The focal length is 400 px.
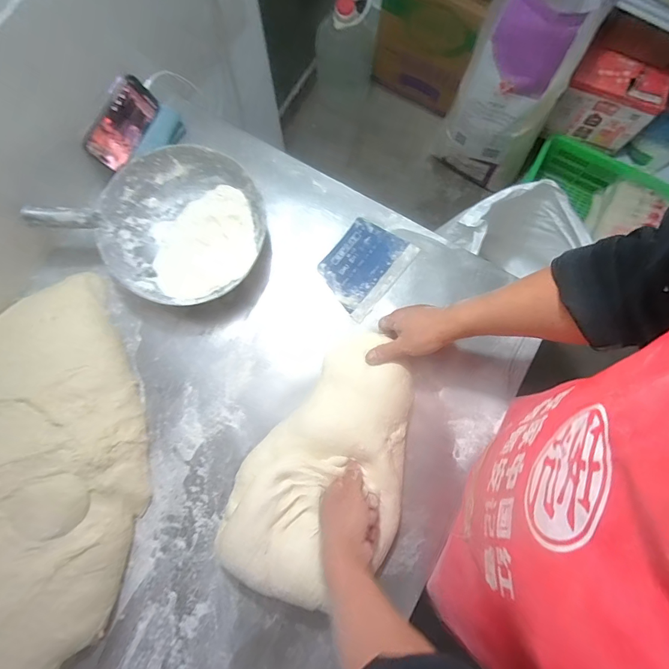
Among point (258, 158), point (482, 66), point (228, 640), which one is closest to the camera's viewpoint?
point (228, 640)

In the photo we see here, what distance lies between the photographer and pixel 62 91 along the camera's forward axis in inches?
27.02

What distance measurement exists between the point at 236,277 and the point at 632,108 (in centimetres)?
137.2

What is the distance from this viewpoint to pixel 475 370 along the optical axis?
669 millimetres

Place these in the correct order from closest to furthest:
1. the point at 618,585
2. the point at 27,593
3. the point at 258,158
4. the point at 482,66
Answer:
the point at 618,585, the point at 27,593, the point at 258,158, the point at 482,66

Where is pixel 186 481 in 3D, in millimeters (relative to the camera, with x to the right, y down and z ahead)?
(-229, 227, 620)

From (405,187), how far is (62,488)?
1.436 meters

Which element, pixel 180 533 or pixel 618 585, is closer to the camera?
pixel 618 585

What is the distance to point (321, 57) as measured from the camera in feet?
4.733

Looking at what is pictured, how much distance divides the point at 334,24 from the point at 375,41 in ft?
0.736

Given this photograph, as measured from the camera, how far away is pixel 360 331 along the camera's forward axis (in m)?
0.661

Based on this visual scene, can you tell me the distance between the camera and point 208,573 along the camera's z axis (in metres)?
0.599

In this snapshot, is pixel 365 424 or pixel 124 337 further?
pixel 124 337

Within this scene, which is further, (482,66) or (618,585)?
(482,66)

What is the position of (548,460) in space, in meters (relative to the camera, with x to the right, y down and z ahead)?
(0.166, 0.098, 0.310)

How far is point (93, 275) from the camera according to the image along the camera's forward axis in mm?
659

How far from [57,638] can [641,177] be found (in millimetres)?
1948

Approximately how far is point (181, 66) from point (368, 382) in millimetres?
697

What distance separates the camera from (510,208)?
92.3cm

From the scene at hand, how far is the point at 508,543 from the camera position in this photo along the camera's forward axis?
1.102 feet

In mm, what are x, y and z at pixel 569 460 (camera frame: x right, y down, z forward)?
(162, 87, 275)

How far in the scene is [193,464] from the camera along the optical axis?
0.624m

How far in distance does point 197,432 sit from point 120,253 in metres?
0.309
